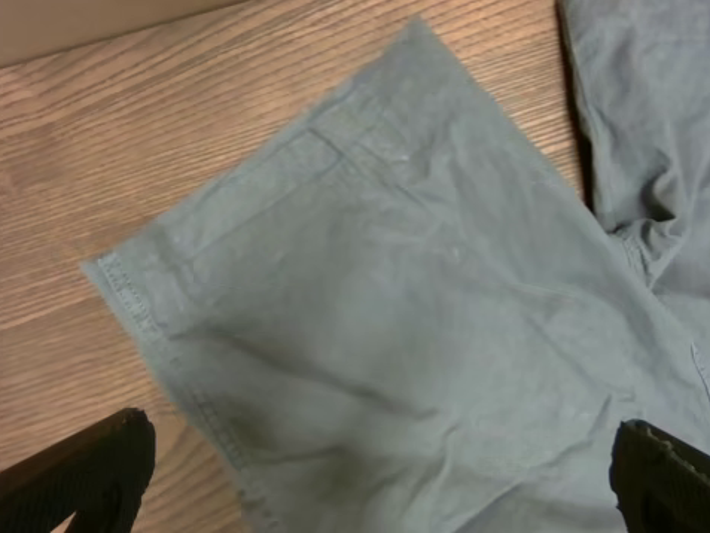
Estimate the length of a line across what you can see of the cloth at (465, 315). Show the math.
Real size ~ 29.4 cm
Opposite edges: (240, 483), (595, 220)
Apparent size = sqrt((595 - 240)**2 + (483 - 220)**2) = 442 px
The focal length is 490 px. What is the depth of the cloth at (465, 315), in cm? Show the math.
Distance from the camera = focal length * real size / apparent size = 490 * 29.4 / 442 = 32.6 cm
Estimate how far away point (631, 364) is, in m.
0.327
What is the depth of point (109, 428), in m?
0.082
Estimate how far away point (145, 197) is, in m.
0.317
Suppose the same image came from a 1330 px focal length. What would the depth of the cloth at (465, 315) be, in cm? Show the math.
Distance from the camera = focal length * real size / apparent size = 1330 * 29.4 / 442 = 88.5 cm
